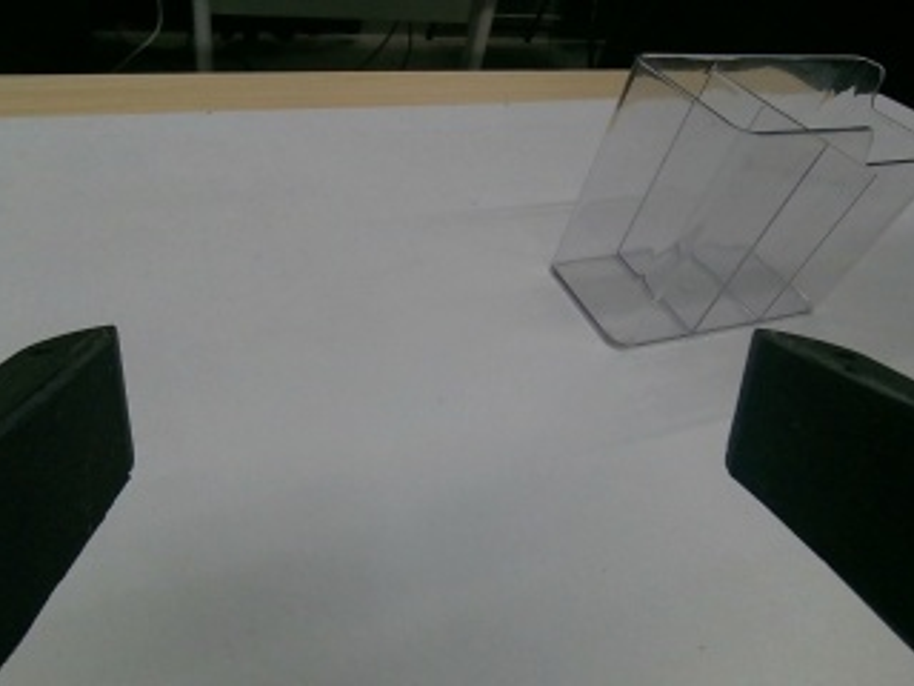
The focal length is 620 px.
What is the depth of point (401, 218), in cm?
31.3
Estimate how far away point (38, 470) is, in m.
0.069
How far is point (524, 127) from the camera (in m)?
0.406
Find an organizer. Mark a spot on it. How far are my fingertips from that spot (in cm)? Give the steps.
Where the fingertips would meet: at (444, 354), depth ~ 11.2 cm
Organizer: at (755, 175), depth ~ 21.1 cm
Ahead = object depth - fingertip depth = 21.1 - 11.2 = 9.9 cm
Right of the fingertips ~ 11.6 cm
Down from the fingertips ~ -5.9 cm
Total distance = sqrt(ahead**2 + right**2 + down**2) = sqrt(9.9**2 + 11.6**2 + (-5.9)**2) = 16.4 cm
